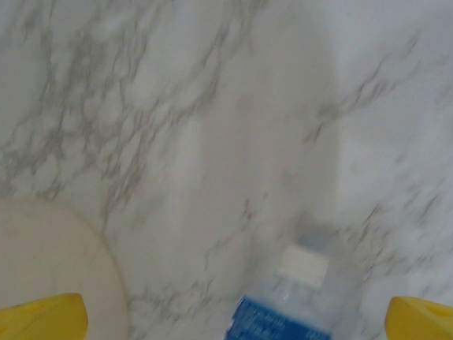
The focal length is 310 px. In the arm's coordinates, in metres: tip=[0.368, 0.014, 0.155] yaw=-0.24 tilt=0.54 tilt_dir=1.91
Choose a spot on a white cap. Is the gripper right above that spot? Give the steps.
White cap: at (303, 264)
Spot straight below the gripper: (297, 244)
Gap right in the image ≈ 0.004 m
Gap up in the image ≈ -0.015 m
Image right, in the arm's axes = (cos(yaw), sin(yaw)) = (cos(-0.24), sin(-0.24)) = (0.971, -0.238)
Image up, in the arm's axes = (-sin(yaw), cos(yaw)) = (0.238, 0.971)
Move = gap right × image right + gap up × image up = 0.004 × (0.971, -0.238) + (-0.015) × (0.238, 0.971) = (0.000, -0.016) m
Target = tip + move = (0.368, 0.014) + (0.000, -0.016) = (0.368, -0.002) m
Distance to move = √(0.000² + (-0.016)²) = 0.016 m
Lined up (within 0.02 m)? 0.016 < 0.02, so yes
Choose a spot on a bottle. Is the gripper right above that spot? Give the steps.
Bottle: at (293, 325)
Spot straight below the gripper: (297, 244)
Gap right in the image ≈ 0.004 m
Gap up in the image ≈ -0.038 m
Image right, in the arm's axes = (cos(yaw), sin(yaw)) = (cos(-0.24), sin(-0.24)) = (0.971, -0.238)
Image up, in the arm's axes = (-sin(yaw), cos(yaw)) = (0.238, 0.971)
Move = gap right × image right + gap up × image up = 0.004 × (0.971, -0.238) + (-0.038) × (0.238, 0.971) = (-0.005, -0.038) m
Target = tip + move = (0.368, 0.014) + (-0.005, -0.038) = (0.363, -0.024) m
Distance to move = √((-0.005)² + (-0.038)²) = 0.038 m
Lined up (within 0.02 m)? 0.038 ≥ 0.02, so no
